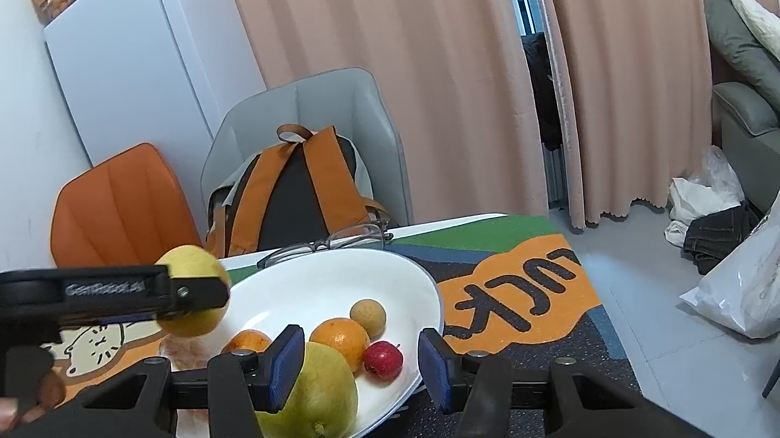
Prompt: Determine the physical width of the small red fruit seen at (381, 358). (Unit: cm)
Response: 2.5cm wide.

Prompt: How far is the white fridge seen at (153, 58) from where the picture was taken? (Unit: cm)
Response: 94.7cm or so.

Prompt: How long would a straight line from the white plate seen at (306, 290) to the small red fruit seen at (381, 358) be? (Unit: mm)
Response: 119mm or so.

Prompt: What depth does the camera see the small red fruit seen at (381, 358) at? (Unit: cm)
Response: I'd estimate 23.3cm.

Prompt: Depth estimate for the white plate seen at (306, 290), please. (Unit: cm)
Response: It's about 33.4cm away.

